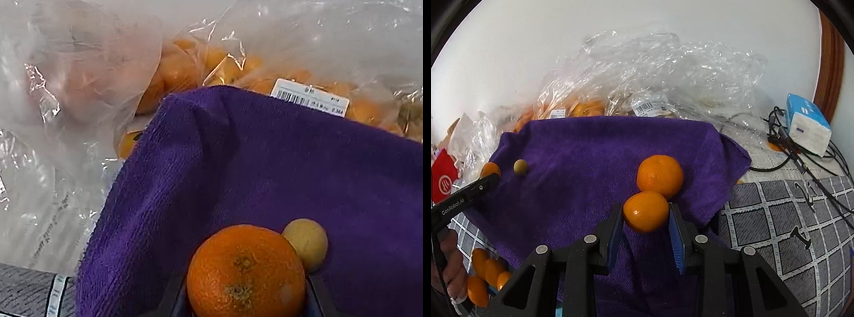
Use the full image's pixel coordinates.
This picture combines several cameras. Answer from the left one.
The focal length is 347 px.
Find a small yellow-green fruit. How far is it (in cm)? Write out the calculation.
Pixel: (307, 244)
Edges: (295, 220), (323, 262)
Span in pixels = sqrt((323 - 295)^2 + (262 - 220)^2) = 50 px
Physical span ≈ 2.4 cm
Depth = focal length * physical span / span in pixels = 347 * 2.4 / 50 = 16.7 cm
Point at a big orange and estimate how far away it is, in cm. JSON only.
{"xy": [246, 285], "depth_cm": 9.9}
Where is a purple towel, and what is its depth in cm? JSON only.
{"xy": [393, 201], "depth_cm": 21.7}
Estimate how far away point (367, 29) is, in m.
0.263
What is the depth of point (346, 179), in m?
0.219
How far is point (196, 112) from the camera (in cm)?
17.4
